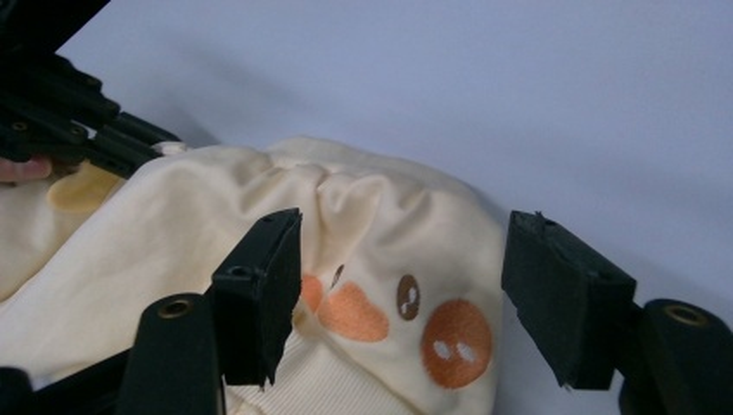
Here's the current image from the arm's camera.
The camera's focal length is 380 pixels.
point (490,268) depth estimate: 5.2 inches
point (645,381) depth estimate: 2.4 inches
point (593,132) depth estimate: 7.5 inches
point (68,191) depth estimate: 8.2 inches
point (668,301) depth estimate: 2.6 inches
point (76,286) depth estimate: 6.7 inches
